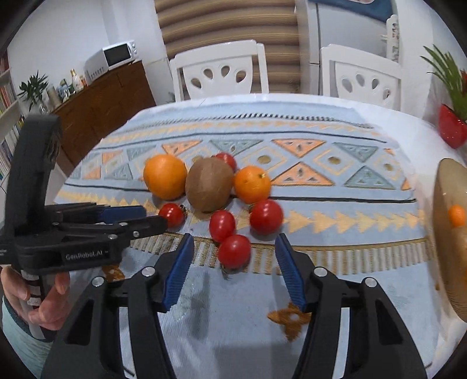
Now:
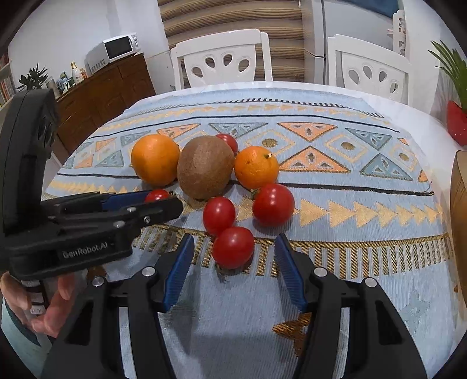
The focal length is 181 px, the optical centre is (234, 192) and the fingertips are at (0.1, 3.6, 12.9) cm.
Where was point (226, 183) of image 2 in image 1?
[227, 198]
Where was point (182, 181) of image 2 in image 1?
[191, 197]
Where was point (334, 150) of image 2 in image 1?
[322, 165]
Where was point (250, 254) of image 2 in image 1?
[248, 257]
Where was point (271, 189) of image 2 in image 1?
[264, 204]
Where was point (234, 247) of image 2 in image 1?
[235, 251]
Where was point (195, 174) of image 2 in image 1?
[201, 191]
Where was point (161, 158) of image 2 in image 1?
[171, 176]
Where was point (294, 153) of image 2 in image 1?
[285, 169]
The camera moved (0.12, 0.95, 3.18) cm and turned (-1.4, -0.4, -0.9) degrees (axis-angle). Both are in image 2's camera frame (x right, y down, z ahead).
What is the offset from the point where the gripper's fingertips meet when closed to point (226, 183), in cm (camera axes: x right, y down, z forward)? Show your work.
Same point in image 1: (227, 198)
Lens distortion: small
Without the rotation = (227, 198) rotated by (1.4, 0.4, 0.9) degrees = (228, 193)
Disparity in y = 193 - 183 = 10 px
Pixels from centre = 193 - 192 = 1 px
Depth = (focal length · move down - pixels from centre · move ahead) / disparity = (181 · 0.95 - 1 · 3.18) / 10 = (171.95 - 3.18) / 10 = 168.77 / 10 = 16.9 cm
Right of the camera = (x - centre x) · depth / focal length = (226 - 234) · 16.9 / 181 = -0.7 cm
Down from the camera = (y - centre y) · depth / focal length = (183 - 192) · 16.9 / 181 = -0.8 cm
Offset = (right, down, depth) - fingertips = (-0.7, -0.8, 16.9) - (0.1, 3.6, 12.9) = (-0.8, -4.4, 4.0) cm
Between the fingers? no
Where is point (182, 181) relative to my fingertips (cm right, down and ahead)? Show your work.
Same point in image 1: (191, 197)
Lens distortion: small
Without the rotation = (191, 197) rotated by (1.4, 0.4, 0.9) degrees = (192, 192)
Disparity in y = 192 - 181 = 11 px
Pixels from centre = 192 - 192 = 0 px
Depth = (focal length · move down - pixels from centre · move ahead) / disparity = (181 · 0.95 - 0 · 3.18) / 11 = (171.95 - 0) / 11 = 171.95 / 11 = 15.6 cm
Right of the camera = (x - centre x) · depth / focal length = (182 - 234) · 15.6 / 181 = -4.5 cm
Down from the camera = (y - centre y) · depth / focal length = (181 - 192) · 15.6 / 181 = -0.9 cm
Offset = (right, down, depth) - fingertips = (-4.5, -0.9, 15.6) - (0.1, 3.6, 12.9) = (-4.6, -4.5, 2.7) cm
Between the fingers? no
